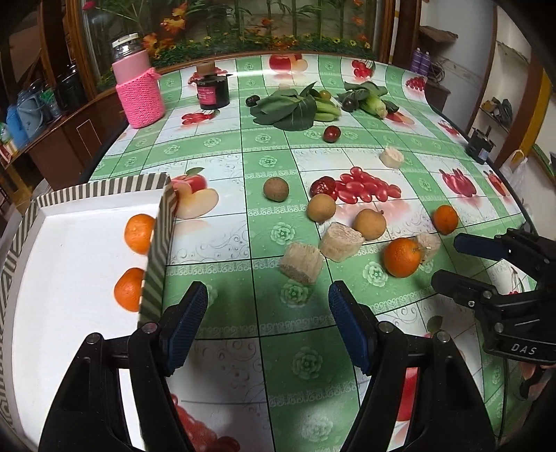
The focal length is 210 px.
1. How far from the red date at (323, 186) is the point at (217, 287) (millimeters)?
I get 126 millimeters.
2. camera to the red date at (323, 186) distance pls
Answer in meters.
Approximately 0.188 meters.
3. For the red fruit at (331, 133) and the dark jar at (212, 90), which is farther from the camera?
The dark jar is deeper.
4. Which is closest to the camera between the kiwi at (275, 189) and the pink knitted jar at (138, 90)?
The kiwi is nearer.
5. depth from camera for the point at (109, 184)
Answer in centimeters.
Looks like 16.9 centimeters.
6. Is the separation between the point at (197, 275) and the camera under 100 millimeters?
No
